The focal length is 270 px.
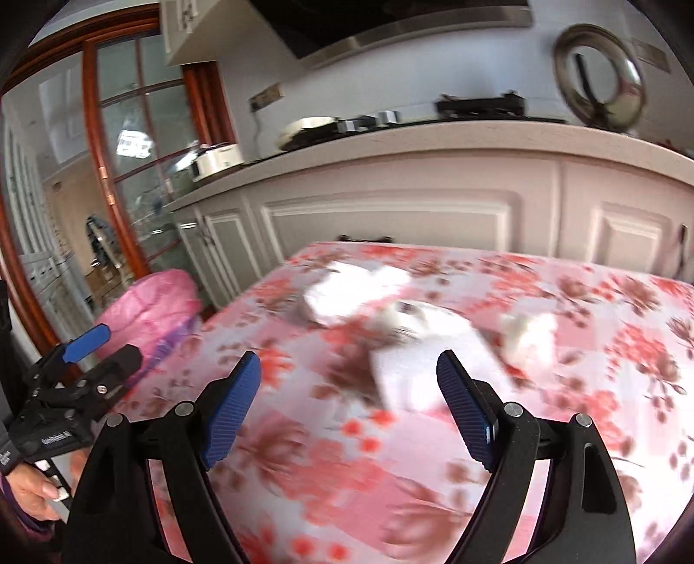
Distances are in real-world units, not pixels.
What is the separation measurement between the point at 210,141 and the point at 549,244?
5.700ft

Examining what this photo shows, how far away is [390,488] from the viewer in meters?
0.145

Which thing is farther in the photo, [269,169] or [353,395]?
[269,169]

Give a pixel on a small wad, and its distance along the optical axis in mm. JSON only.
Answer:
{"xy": [526, 336], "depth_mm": 181}

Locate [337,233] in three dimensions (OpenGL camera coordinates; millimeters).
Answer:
(-26, 117, -582)

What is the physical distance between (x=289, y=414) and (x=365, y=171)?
405 mm

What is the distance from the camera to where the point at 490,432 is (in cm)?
6.5

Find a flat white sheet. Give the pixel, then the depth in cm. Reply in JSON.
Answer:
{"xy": [429, 369], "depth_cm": 17.2}

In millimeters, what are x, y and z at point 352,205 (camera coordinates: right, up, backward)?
(7, 161, -517)

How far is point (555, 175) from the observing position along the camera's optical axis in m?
0.273

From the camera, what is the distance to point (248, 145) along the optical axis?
134.6cm

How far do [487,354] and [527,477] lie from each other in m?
0.140

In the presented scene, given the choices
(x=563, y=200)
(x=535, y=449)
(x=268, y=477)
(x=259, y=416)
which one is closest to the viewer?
(x=535, y=449)

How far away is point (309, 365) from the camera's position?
0.270 metres

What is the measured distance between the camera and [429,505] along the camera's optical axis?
4.99 inches

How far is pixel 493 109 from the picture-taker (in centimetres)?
41.4

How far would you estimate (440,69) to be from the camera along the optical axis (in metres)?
0.653

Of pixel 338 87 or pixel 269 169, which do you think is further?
pixel 338 87

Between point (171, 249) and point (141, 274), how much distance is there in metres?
0.256
